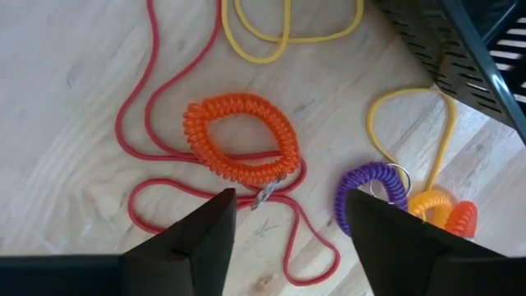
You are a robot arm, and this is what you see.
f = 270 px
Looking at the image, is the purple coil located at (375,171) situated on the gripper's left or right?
right
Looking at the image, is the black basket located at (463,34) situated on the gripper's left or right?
right
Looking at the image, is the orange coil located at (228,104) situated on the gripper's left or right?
left
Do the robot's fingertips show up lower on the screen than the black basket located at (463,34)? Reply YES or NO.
YES
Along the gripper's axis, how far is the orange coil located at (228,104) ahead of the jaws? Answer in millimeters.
approximately 21 millimeters
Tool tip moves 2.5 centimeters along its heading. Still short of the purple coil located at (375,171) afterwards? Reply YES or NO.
YES
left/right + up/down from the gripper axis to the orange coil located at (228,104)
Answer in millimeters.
left: 26 millimeters and up: 35 millimeters
